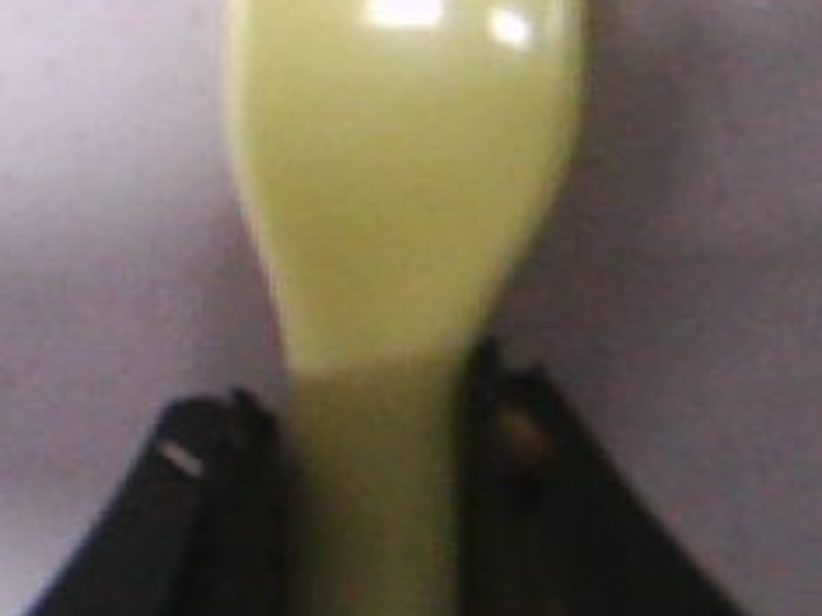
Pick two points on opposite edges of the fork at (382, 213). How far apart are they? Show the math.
Physical size: about 1.9 cm
Opposite edges: (250, 213), (543, 213)
Size in pixels = 543 - 250 = 293 px
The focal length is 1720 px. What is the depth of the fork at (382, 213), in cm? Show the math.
Depth = focal length * physical size / size in pixels = 1720 * 1.9 / 293 = 11.2 cm
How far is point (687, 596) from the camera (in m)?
0.085
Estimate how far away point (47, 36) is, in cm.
13.0
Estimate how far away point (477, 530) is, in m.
0.106
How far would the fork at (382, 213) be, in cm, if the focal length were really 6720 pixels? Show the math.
Depth = focal length * physical size / size in pixels = 6720 * 1.9 / 293 = 43.6 cm
